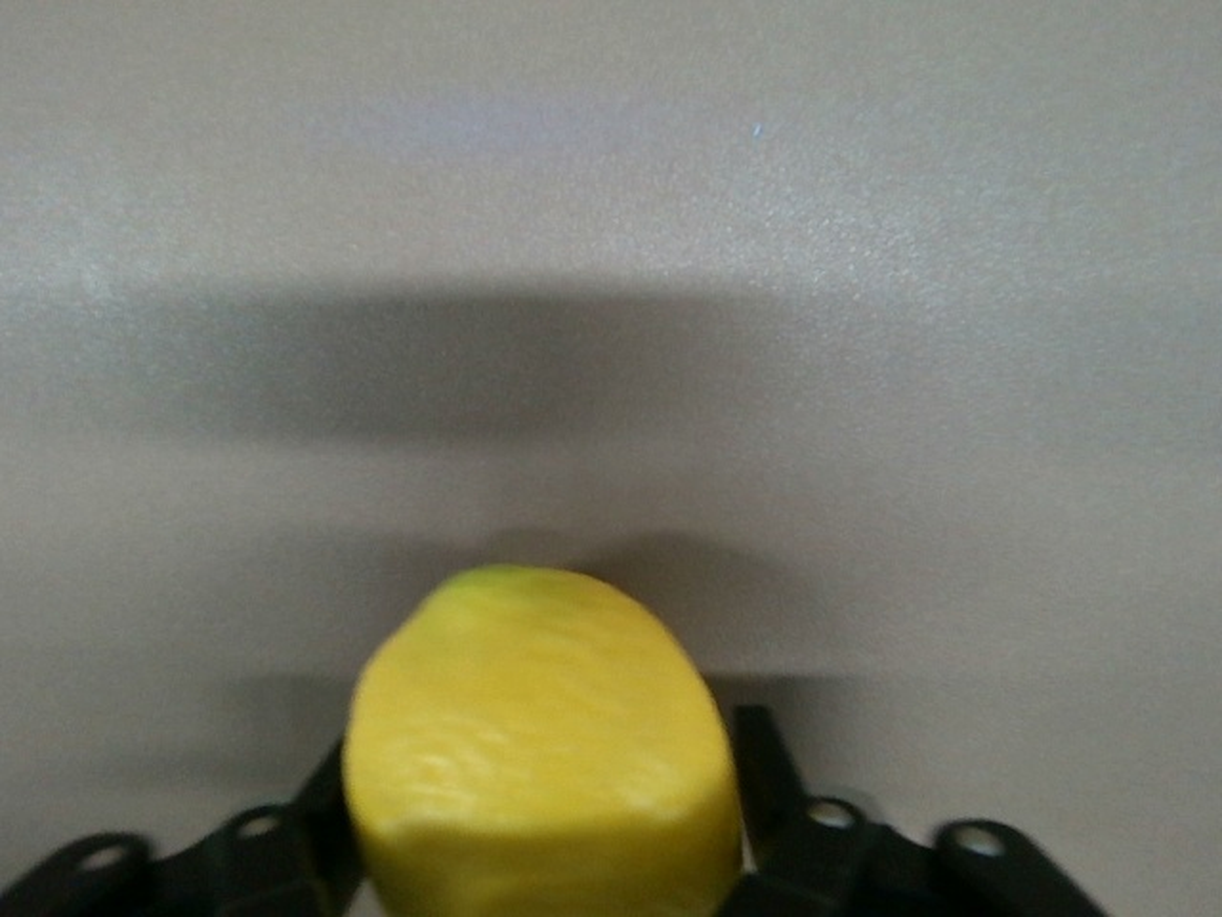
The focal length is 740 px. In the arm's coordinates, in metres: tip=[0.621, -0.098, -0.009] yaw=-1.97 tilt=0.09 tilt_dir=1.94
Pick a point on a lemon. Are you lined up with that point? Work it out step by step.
Lemon: at (541, 765)
Where the gripper would land: (567, 730)
Offset right in the picture ≈ 0.003 m
Offset up in the picture ≈ 0.025 m (as if seen from straight overhead; perspective puts the point's pixel below the landing spot)
Picture right, in the arm's axes = (cos(yaw), sin(yaw)) = (cos(-1.97), sin(-1.97)) = (-0.389, -0.921)
Picture up, in the arm's axes = (-sin(yaw), cos(yaw)) = (0.921, -0.389)
Move = offset right × picture right + offset up × picture up = 0.003 × (-0.389, -0.921) + 0.025 × (0.921, -0.389) = (0.022, -0.012) m
New position = tip + move = (0.621, -0.098) + (0.022, -0.012) = (0.643, -0.110) m
Length of the move = √(0.022² + (-0.012)²) = 0.025 m
Lined up (within 0.02 m)? 0.025 ≥ 0.02, so no
